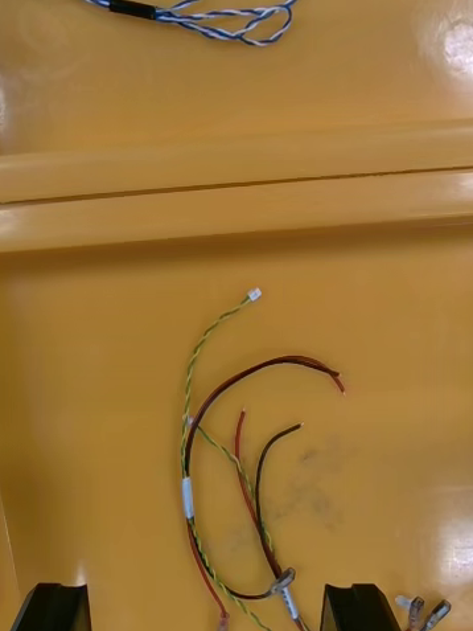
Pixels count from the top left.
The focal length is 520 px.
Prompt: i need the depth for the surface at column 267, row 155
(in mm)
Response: Approx. 175 millimeters

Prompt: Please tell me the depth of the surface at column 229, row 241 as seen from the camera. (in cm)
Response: Approx. 24.2 centimeters

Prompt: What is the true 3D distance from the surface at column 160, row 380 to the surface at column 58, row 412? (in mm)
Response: Approx. 54 millimeters

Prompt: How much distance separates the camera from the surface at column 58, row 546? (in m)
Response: Approx. 0.267 meters

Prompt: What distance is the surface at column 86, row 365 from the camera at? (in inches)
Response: Approx. 9.9 inches

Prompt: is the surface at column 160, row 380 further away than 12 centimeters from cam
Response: Yes

